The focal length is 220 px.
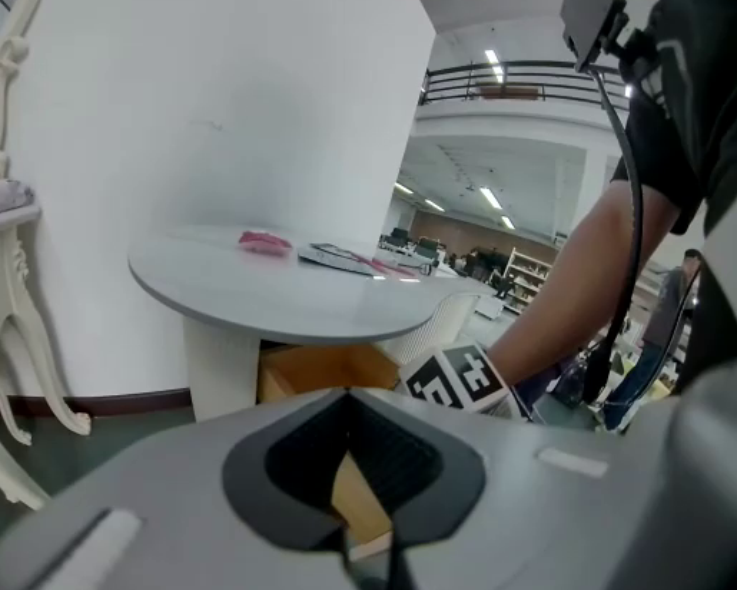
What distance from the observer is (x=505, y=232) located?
543.9 centimetres

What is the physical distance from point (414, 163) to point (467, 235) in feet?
8.753

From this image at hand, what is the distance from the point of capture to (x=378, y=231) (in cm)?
102.7

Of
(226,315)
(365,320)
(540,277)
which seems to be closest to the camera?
(226,315)

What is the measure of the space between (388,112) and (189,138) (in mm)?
778

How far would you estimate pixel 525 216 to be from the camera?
472.1 cm

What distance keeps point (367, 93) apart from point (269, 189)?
558mm

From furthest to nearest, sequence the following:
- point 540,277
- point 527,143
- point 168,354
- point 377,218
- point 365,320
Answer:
1. point 540,277
2. point 527,143
3. point 377,218
4. point 168,354
5. point 365,320

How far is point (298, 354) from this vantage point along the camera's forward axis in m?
0.366

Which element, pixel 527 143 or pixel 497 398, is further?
pixel 527 143

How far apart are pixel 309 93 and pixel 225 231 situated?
1.787ft

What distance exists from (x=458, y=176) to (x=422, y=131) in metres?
1.866

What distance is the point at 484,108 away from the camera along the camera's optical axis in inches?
77.24

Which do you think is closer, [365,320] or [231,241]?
[365,320]

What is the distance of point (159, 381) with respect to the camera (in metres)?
0.570

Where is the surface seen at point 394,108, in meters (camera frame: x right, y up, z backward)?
(0.132, 0.821, -0.774)

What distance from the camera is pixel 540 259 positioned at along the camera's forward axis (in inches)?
200.64

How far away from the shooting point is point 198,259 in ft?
0.750

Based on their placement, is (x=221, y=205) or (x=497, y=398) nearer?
(x=497, y=398)

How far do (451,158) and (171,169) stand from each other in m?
4.436

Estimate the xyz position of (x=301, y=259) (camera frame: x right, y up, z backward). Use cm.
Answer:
(-12.1, 6.4, -37.5)

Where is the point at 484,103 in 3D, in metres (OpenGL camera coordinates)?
(1.459, 2.275, -1.943)

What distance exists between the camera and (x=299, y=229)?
0.744 metres
